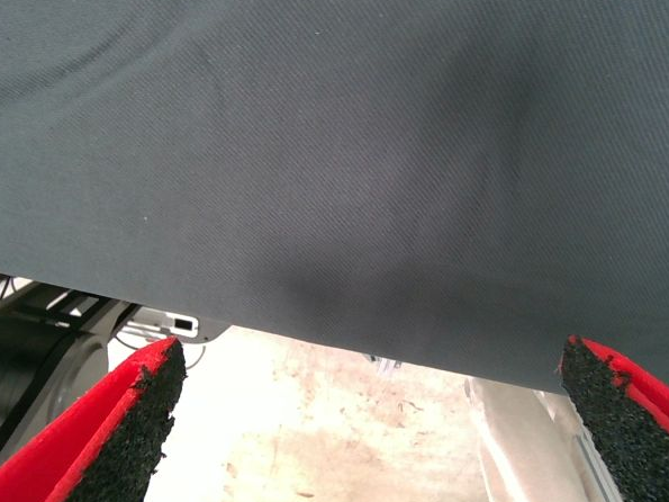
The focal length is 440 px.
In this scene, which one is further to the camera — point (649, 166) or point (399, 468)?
point (399, 468)

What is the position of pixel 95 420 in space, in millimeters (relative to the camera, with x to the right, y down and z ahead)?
(-39, 28, 70)

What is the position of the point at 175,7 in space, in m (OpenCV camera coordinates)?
(-0.040, -0.061, 0.107)

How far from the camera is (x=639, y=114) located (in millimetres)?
116

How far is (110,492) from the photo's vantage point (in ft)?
0.226

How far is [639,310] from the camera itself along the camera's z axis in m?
0.151

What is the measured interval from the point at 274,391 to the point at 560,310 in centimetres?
153.9

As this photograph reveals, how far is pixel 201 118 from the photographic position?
123 mm

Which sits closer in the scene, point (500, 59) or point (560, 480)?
point (500, 59)

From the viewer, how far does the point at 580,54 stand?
0.358ft

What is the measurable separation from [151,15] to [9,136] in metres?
0.060

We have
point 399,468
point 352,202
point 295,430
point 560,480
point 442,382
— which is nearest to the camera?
point 352,202

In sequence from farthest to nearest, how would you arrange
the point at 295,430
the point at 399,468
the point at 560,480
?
1. the point at 399,468
2. the point at 295,430
3. the point at 560,480

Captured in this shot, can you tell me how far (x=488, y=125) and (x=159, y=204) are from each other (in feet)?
0.335

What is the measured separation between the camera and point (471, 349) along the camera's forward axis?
166 mm

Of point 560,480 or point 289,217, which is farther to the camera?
point 560,480

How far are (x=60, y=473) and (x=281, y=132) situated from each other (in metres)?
0.094

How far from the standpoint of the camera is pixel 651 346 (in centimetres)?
16.0

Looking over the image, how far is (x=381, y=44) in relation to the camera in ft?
0.361

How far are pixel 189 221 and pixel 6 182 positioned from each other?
0.192 feet

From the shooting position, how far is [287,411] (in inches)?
64.83

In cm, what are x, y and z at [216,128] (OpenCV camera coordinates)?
(-3.4, -3.5, 12.4)
